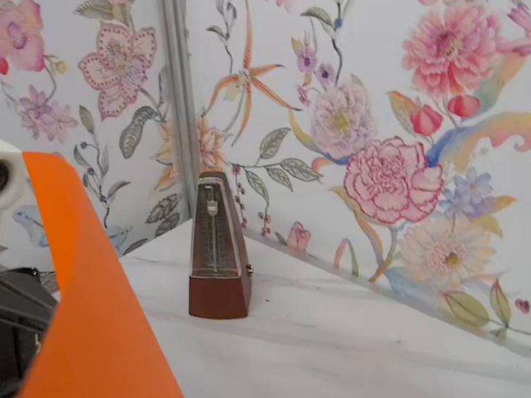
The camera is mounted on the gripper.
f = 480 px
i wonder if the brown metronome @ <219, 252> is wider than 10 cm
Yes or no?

no

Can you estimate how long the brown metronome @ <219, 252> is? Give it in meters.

0.206 m

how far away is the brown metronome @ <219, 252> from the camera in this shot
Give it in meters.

0.704 m

